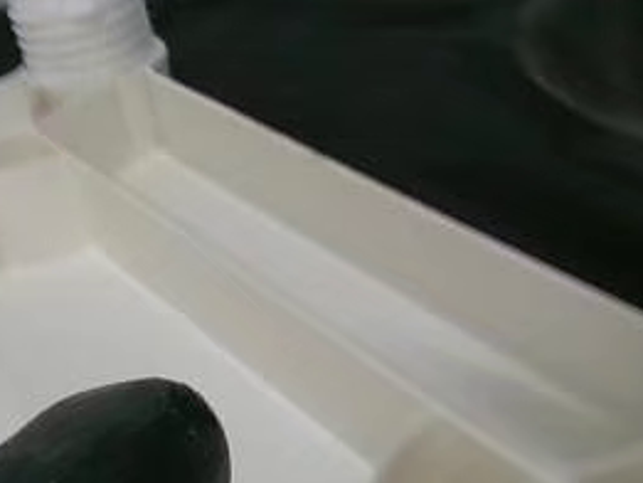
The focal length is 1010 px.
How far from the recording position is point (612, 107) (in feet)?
0.517

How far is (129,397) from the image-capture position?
0.091 meters

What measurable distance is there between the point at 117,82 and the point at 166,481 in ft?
1.000

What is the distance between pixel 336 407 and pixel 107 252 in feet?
0.397

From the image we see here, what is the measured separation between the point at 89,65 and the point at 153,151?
0.126 feet

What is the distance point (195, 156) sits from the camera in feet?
1.205

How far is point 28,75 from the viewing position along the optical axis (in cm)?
38.5

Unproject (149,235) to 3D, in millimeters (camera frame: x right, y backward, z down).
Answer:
(-52, -324, -2)

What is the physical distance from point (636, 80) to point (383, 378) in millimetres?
118

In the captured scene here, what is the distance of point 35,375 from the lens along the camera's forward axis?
290 millimetres

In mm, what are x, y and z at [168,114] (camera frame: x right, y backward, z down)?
(-53, -374, -44)

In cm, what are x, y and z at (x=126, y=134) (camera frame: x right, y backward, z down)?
(-6.9, -38.4, -3.8)

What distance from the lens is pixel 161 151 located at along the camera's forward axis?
1.277ft

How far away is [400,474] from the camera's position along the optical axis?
0.230 metres

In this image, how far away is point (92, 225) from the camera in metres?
0.348

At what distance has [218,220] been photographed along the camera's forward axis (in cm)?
34.3
